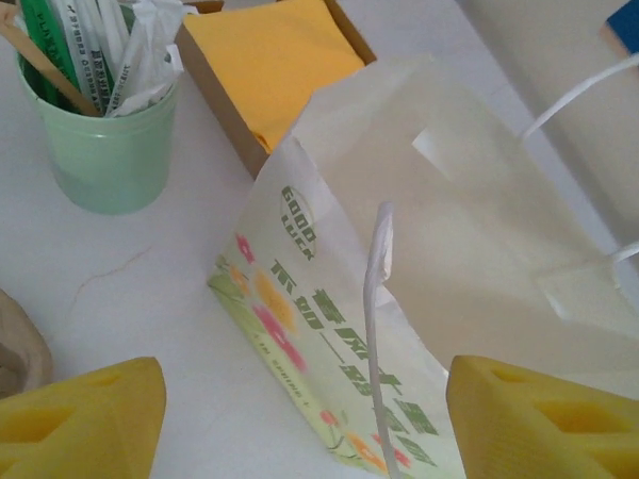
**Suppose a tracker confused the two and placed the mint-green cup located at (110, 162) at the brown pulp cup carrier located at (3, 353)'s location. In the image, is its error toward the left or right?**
Left

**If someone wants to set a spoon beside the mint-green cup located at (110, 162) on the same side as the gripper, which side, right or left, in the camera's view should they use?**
Right

